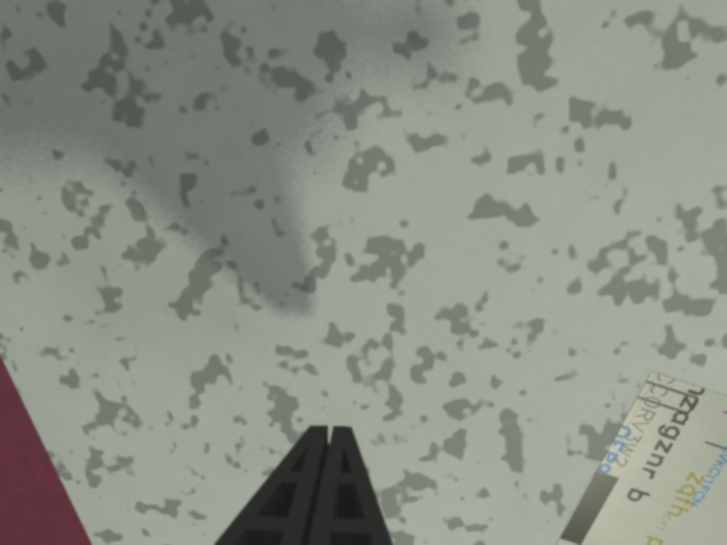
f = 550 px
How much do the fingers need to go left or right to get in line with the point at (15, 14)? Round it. left by 3 inches
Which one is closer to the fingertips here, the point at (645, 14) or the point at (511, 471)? the point at (511, 471)
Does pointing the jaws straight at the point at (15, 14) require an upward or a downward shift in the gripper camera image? up
